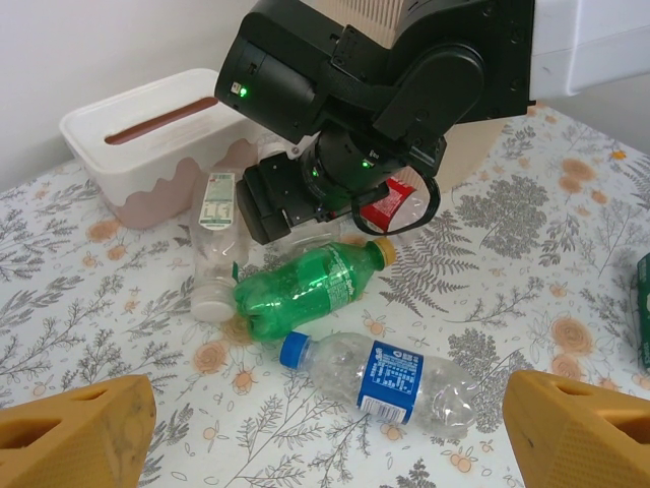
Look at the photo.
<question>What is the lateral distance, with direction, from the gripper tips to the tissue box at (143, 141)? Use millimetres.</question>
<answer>186 millimetres left</answer>
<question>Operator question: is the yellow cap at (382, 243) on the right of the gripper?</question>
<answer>yes</answer>
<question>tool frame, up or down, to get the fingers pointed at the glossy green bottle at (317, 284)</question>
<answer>down</answer>
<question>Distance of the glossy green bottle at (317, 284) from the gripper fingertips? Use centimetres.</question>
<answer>25.7 centimetres</answer>
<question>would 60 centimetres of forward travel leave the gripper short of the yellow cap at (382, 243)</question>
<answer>no</answer>
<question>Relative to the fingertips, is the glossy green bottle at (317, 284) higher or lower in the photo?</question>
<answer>higher</answer>
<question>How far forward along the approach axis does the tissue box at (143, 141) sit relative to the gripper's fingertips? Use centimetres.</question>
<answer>33.9 centimetres</answer>
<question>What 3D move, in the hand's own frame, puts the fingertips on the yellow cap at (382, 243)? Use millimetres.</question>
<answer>56 millimetres right, 98 millimetres down, 291 millimetres forward</answer>
